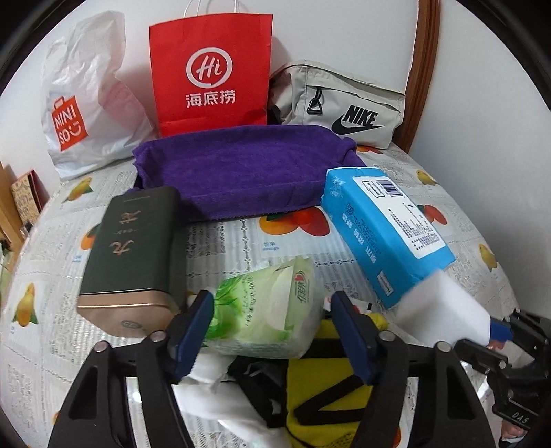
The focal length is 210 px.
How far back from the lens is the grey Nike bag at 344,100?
357 millimeters
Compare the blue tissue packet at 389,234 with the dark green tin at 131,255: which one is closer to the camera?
The dark green tin
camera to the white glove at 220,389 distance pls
108 millimeters
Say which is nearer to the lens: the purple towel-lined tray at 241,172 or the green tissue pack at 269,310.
The green tissue pack
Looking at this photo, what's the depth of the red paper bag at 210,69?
279 millimeters
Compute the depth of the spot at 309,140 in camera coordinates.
383 millimeters
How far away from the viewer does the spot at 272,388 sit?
109 millimeters
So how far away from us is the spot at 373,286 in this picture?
191 millimeters
